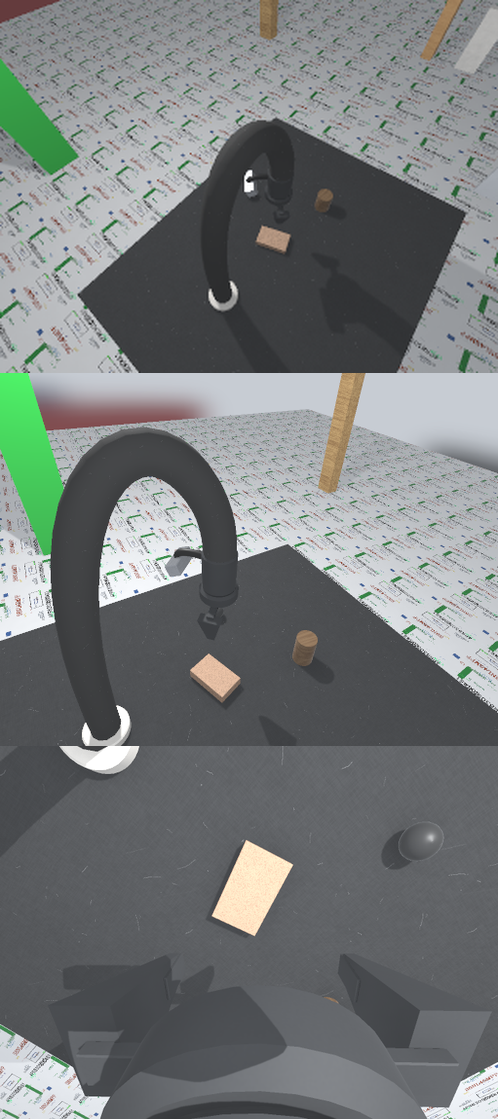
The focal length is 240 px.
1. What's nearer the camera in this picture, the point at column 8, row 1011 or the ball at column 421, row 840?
The ball at column 421, row 840, by the look of it.
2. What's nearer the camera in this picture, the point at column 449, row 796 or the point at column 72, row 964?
The point at column 449, row 796, by the look of it.
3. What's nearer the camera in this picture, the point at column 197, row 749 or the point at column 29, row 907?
The point at column 197, row 749, by the look of it.
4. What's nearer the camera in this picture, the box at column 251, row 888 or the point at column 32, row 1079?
The box at column 251, row 888, by the look of it.
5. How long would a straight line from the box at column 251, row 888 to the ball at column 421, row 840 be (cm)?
That's roughly 19.3 centimeters.
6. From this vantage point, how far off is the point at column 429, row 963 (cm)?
The camera is 36.1 centimeters from the point at column 429, row 963.
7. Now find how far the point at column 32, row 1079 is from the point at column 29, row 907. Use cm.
Close to 166.4 centimeters.
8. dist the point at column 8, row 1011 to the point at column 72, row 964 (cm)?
Around 16.6 centimeters.
